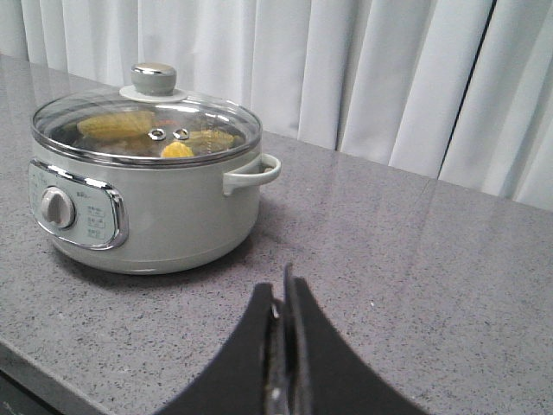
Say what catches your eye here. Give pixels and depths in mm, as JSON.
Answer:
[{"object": "knob", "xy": [153, 78], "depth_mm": 442}]

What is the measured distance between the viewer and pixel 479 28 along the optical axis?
25.86 inches

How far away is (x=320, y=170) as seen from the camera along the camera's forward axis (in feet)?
2.47

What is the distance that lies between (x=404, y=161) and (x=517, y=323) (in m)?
0.40

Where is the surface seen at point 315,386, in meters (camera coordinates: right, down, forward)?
(0.007, 0.030, 0.068)

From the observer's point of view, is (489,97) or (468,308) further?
(489,97)

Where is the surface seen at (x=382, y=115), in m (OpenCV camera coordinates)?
(0.200, -0.152, 0.789)

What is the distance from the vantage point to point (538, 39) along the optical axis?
0.63 meters

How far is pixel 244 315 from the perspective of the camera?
0.09 metres

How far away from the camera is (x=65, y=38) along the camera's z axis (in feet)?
3.65

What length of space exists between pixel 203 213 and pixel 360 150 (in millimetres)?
491

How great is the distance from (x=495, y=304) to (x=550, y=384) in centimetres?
10.4

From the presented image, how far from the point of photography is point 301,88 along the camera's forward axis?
0.83 metres

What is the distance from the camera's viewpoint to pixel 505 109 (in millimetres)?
693

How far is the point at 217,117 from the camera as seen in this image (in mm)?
503

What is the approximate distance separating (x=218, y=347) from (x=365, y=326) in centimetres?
14.6

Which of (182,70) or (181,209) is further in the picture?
(182,70)

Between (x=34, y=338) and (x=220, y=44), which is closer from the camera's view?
(x=34, y=338)
